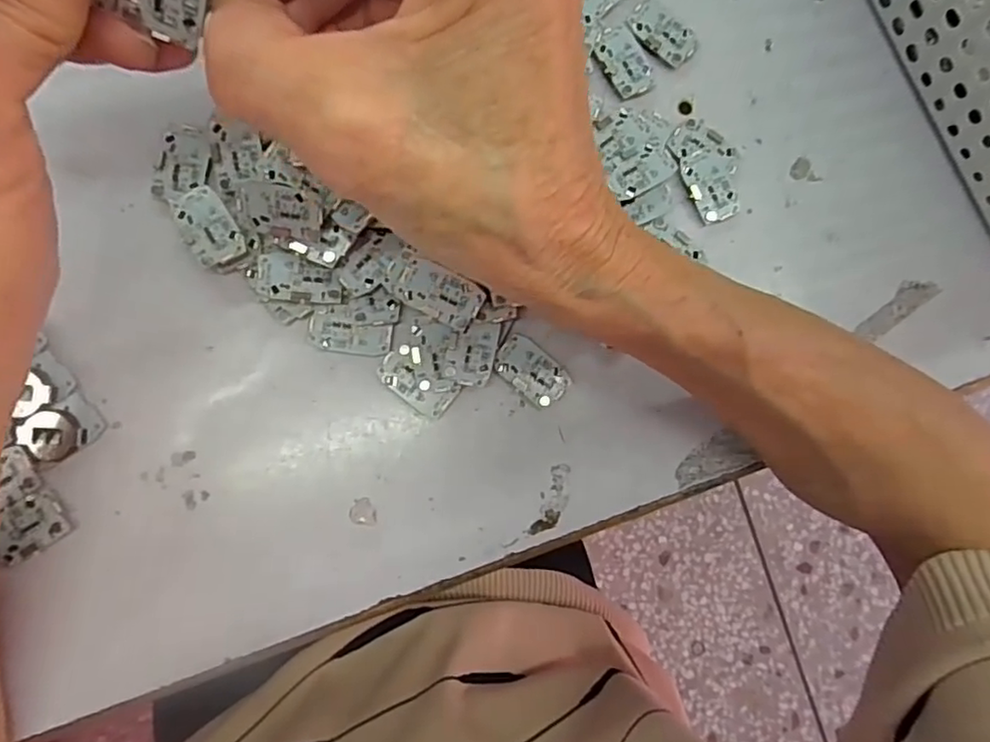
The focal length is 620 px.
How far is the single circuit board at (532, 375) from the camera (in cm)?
24.0
